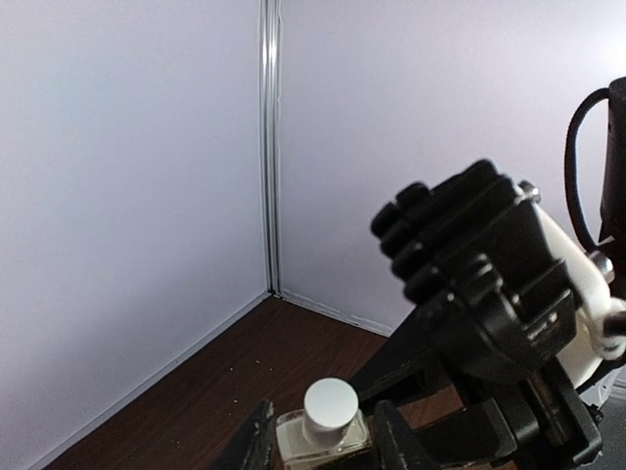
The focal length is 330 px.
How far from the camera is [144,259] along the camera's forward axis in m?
0.553

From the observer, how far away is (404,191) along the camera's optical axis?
5.6 cm

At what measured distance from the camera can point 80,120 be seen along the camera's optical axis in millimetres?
383

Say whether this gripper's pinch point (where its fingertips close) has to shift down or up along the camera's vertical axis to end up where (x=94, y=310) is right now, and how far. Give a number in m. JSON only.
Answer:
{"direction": "down", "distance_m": 0.062}

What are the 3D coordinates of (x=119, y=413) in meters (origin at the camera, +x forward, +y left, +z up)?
(0.489, 0.385, -0.321)

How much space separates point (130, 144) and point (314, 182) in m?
0.417

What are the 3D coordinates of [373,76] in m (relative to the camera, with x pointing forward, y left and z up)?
(0.600, -0.103, 0.338)

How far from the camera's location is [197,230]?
2.155 feet

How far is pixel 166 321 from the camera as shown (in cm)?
62.3

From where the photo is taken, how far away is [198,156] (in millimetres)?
612

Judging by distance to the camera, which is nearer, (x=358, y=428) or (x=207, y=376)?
(x=358, y=428)

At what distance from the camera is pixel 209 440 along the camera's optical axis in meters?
0.473

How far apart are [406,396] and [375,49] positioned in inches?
25.19

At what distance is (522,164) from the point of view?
510mm

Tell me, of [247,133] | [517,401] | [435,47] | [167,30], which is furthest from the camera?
[247,133]

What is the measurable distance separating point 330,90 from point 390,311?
0.524 m

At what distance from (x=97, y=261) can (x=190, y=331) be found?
11.43 inches

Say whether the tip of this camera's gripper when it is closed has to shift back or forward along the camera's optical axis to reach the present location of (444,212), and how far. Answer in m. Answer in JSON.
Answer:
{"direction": "back", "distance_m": 0.045}

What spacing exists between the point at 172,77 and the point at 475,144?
57.1 centimetres

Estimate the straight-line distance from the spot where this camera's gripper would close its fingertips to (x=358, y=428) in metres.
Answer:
0.028

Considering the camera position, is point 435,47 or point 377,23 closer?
point 435,47

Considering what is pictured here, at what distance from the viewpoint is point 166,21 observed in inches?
17.70

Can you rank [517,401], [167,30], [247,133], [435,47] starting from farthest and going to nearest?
[247,133]
[435,47]
[167,30]
[517,401]

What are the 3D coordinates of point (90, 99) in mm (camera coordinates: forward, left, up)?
(386, 355, 223)

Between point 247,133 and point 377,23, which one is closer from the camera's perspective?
point 377,23

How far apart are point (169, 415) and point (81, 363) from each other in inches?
7.40

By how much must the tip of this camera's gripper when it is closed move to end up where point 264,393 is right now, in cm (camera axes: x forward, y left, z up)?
(48.8, 11.1, -23.0)
